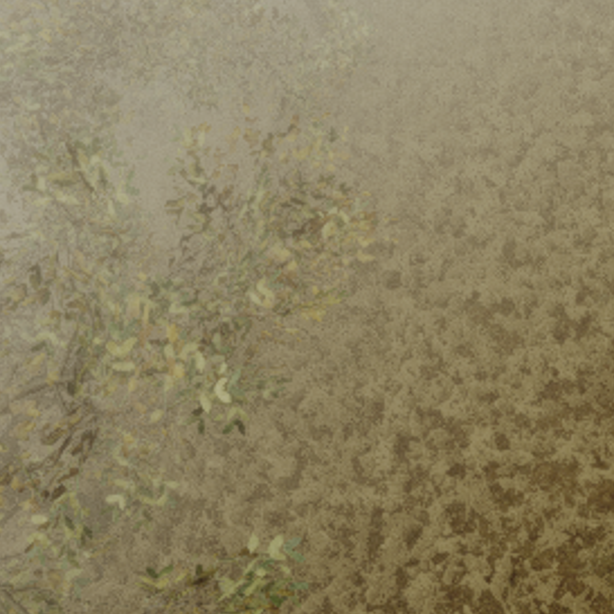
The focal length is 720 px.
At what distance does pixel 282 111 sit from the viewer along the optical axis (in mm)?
15012

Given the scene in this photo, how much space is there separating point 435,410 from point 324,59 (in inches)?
311

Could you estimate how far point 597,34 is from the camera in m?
15.1

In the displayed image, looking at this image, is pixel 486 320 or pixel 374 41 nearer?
pixel 486 320

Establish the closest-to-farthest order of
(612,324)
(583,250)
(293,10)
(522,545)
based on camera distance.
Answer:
1. (522,545)
2. (612,324)
3. (583,250)
4. (293,10)

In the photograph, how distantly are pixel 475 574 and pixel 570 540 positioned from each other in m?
1.43

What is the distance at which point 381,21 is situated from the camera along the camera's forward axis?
1848cm

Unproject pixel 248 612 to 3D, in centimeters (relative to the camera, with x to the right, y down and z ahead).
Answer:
(-45, 253, 702)

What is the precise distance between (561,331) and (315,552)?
526cm

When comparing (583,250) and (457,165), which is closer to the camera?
(583,250)

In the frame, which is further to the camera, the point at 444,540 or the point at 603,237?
the point at 603,237

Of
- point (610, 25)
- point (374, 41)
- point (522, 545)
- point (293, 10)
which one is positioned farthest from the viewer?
point (293, 10)

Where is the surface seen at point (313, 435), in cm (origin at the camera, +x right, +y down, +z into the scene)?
(21, 213, 1367)

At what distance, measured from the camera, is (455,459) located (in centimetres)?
1194

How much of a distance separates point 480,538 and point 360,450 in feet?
7.95

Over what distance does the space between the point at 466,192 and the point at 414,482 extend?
5.92 metres

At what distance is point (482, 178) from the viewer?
14778 mm

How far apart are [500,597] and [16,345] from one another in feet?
32.5

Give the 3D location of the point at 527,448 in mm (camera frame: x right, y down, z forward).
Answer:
(3468, 2080, 11580)

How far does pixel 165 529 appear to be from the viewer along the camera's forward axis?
1420 centimetres

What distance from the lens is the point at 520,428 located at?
11.9 meters

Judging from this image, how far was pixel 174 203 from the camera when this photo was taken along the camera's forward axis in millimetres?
9380

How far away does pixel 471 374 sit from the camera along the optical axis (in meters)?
12.6
